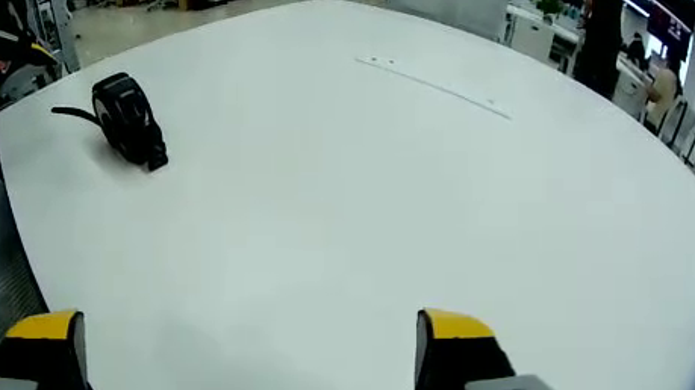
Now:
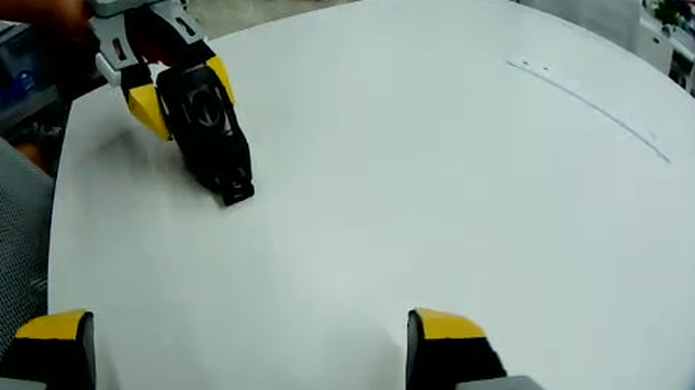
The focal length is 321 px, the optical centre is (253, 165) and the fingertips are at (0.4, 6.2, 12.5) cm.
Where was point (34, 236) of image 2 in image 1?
out of view
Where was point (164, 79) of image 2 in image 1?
[99, 86]
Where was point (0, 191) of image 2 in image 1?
out of view
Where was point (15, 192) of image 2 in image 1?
out of view
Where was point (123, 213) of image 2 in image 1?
[70, 204]
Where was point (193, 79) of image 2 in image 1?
[121, 86]
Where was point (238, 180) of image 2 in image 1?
[157, 153]
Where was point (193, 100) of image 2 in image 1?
[125, 105]
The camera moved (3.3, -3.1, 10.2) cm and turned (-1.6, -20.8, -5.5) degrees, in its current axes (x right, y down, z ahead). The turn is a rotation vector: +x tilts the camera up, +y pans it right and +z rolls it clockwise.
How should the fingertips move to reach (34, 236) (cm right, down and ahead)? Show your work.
Match in image 1: out of view, so can't triangulate
Depth ≈ 24.3 cm
Right of the camera ≈ -20.4 cm
Down from the camera ≈ 6.7 cm
From the fingertips = (right, down, depth) - fingertips = (-20.4, 6.7, 24.3) - (0.4, 6.2, 12.5) = (-20.8, 0.5, 11.8) cm
Is that point where the fingertips would close? no
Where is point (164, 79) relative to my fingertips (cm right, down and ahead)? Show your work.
Match in image 1: (99, 86)
Lens distortion: too large to triangulate
Depth ≈ 22.7 cm
Right of the camera ≈ -6.6 cm
Down from the camera ≈ -6.4 cm
From the fingertips = (right, down, depth) - fingertips = (-6.6, -6.4, 22.7) - (0.4, 6.2, 12.5) = (-7.0, -12.6, 10.2) cm
Is that point where the fingertips would close? no
